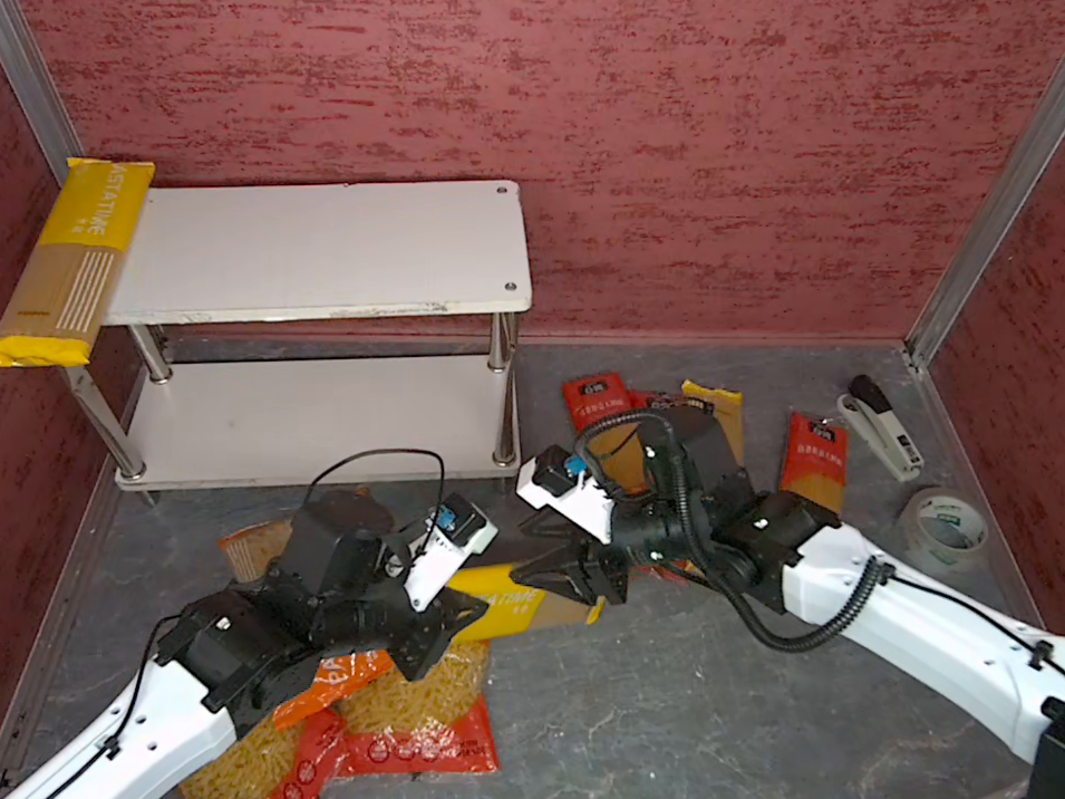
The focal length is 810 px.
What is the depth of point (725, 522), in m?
0.626
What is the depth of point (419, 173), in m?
1.032
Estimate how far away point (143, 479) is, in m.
0.998
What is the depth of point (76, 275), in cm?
77.3
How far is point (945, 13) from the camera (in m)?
0.888
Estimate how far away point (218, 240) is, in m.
0.854
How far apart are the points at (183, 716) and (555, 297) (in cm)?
84.5
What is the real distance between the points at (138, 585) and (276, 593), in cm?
51.0
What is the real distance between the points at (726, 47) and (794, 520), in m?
0.581
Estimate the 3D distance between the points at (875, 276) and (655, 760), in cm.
75.3
